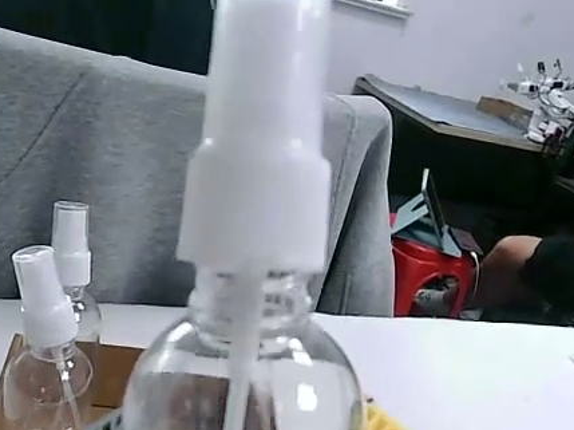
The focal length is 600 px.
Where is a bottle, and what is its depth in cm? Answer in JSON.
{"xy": [48, 378], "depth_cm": 28.7}
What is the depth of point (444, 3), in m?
2.03
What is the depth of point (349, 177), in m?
0.50
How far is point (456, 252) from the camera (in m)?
1.59
